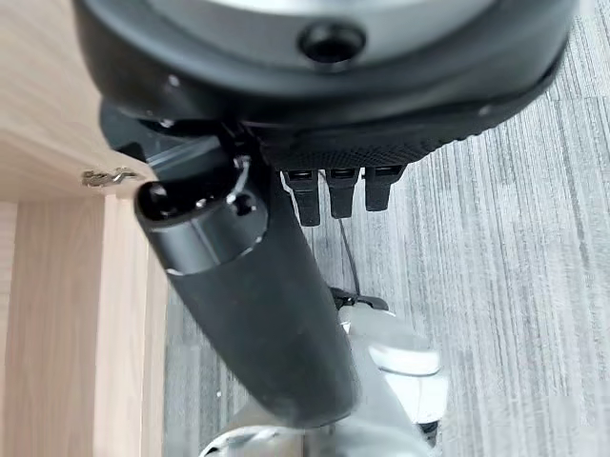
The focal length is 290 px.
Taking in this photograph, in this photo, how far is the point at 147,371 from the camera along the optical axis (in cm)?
55.3

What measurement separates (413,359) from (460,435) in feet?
1.32

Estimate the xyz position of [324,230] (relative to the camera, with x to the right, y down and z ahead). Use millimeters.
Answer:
(46, -16, 629)

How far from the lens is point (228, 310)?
0.07 metres

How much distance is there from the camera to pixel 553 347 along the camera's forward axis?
0.53m

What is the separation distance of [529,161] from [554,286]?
25.5 cm

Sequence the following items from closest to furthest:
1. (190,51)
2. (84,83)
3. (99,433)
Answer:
1. (190,51)
2. (84,83)
3. (99,433)

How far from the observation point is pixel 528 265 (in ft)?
1.85

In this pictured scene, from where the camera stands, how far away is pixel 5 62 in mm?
236

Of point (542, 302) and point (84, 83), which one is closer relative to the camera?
point (84, 83)

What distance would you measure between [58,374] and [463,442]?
0.77m

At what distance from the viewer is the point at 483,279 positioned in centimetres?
57.3

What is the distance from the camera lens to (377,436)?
0.14m

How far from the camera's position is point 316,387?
91mm

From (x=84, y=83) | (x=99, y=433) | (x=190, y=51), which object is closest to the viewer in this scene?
(x=190, y=51)

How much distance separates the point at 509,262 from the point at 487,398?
262 millimetres

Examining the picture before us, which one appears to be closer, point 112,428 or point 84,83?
point 84,83

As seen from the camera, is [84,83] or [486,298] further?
[486,298]

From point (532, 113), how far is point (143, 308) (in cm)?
89.2

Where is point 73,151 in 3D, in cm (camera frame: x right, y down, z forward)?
(-29.7, -11.2, 37.3)

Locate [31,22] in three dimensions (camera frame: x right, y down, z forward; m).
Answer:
(-0.203, -0.162, 0.209)

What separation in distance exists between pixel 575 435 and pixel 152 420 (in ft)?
2.56

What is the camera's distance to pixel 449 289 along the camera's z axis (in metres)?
0.58
